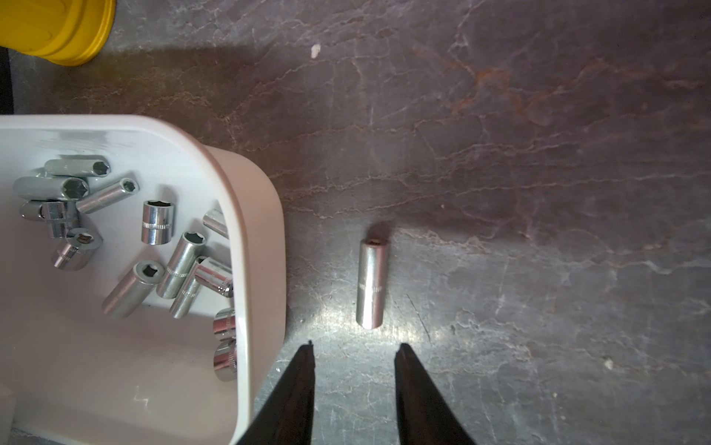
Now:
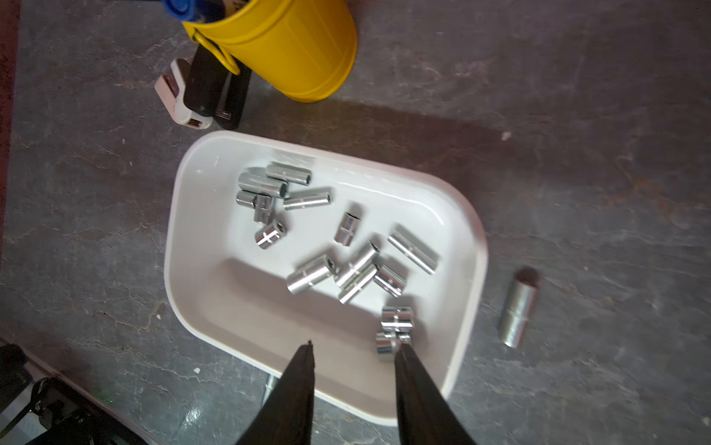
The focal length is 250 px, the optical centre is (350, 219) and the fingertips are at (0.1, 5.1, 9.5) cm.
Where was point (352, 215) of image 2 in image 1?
[159, 203]
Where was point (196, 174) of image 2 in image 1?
out of view
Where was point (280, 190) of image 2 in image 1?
[65, 190]
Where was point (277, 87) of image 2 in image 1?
[24, 51]
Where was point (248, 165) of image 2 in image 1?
[31, 167]
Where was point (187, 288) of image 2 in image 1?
out of view
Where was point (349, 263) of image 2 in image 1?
[166, 265]
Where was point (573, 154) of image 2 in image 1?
[398, 56]
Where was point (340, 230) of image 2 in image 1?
[144, 226]
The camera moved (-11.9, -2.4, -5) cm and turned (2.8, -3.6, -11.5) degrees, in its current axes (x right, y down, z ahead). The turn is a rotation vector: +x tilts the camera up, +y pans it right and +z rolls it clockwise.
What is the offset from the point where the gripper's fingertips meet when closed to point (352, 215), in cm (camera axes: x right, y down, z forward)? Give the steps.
Match in image 1: (159, 203)
Lens distortion: small
With the camera's turn undone = (159, 203) rotated by (-2.8, 3.6, 11.5) degrees = (189, 181)
Parallax in x = 189 - 352 = -163 px
Pixels from centre = 189 - 350 = -161 px
Depth = (focal length × move right - pixels from centre × move ahead) / parallax = (250 × (-11.9) - (-161) × (-5)) / (-163) = (-2975 - 805) / (-163) = -3780 / (-163) = 23.2 cm
Right of the camera = (x - centre x) × depth / focal length = (352 - 350) × 23.2 / 250 = 0.2 cm
Down from the camera = (y - centre y) × depth / focal length = (215 - 219) × 23.2 / 250 = -0.4 cm
Offset = (right, down, depth) - fingertips = (0.2, -0.4, 23.2) - (0.1, 5.1, 9.5) = (0.1, -5.5, 13.7) cm
Between the fingers? no
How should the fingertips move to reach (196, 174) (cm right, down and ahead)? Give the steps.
Match in image 1: out of view, so can't triangulate
Depth ≈ 22.9 cm
Right of the camera ≈ -14.1 cm
Down from the camera ≈ -3.8 cm
Offset = (right, down, depth) - fingertips = (-14.1, -3.8, 22.9) - (0.1, 5.1, 9.5) = (-14.2, -8.9, 13.4) cm
Between the fingers? no
